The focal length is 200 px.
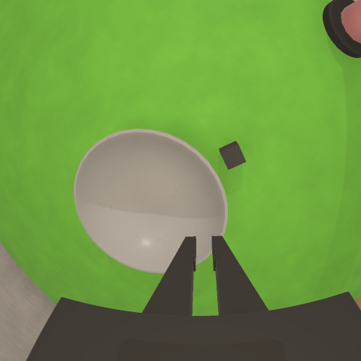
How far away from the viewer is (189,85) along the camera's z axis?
21.5 centimetres

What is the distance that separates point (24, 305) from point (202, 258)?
1.782 feet

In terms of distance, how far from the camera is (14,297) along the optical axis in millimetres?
347

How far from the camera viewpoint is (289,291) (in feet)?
1.012

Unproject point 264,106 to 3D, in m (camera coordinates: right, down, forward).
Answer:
(0.097, -0.088, 0.210)

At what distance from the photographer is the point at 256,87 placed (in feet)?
0.670

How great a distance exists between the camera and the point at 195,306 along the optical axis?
1.139ft

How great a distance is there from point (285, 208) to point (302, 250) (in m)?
0.096

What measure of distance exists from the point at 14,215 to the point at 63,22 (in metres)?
0.386

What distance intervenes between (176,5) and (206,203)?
0.251 m

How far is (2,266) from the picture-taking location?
366mm

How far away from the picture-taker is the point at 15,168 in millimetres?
295

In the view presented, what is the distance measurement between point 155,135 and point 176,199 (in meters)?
0.099

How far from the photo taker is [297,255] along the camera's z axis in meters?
0.276

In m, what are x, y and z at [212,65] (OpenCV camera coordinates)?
(0.034, -0.133, 0.203)

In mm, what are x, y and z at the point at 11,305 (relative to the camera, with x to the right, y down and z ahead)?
(-458, 322, 326)

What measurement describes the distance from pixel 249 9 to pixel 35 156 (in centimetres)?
37.7

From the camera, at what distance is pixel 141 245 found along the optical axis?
0.264m
